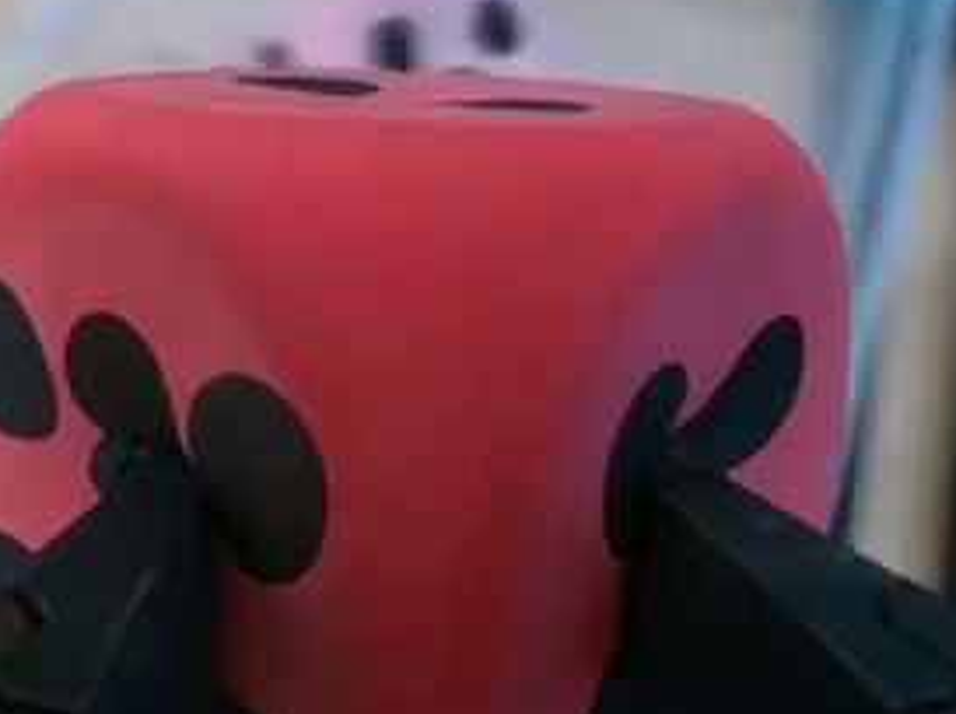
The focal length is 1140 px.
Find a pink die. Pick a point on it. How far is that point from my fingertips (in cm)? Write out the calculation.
Where the fingertips would meet: pixel (428, 494), depth: about 10.9 cm
Pink die: pixel (428, 8), depth: about 29.0 cm
Forward = object depth - fingertip depth = 29.0 - 10.9 = 18.1 cm
Right of the fingertips: about 1.8 cm
Down from the fingertips: about -9.3 cm
Straight-line distance = sqrt(forward^2 + right^2 + down^2) = sqrt(18.1^2 + 1.8^2 + (-9.3)^2) = 20.4 cm
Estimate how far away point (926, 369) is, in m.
0.37
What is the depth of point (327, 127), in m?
0.09
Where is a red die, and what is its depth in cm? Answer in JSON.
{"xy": [467, 285], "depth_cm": 8.3}
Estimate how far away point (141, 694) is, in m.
0.07
